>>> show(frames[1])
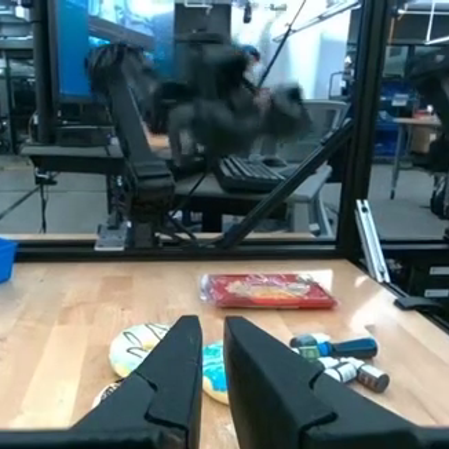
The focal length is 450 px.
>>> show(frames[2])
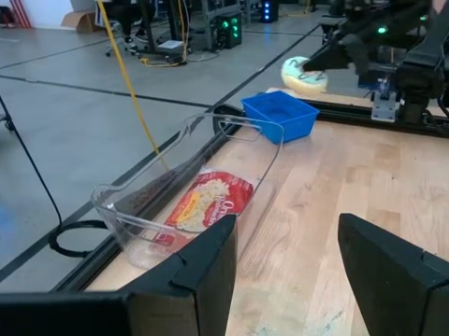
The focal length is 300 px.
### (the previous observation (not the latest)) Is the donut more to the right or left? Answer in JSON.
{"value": "left"}

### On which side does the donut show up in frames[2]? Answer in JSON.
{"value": "right"}

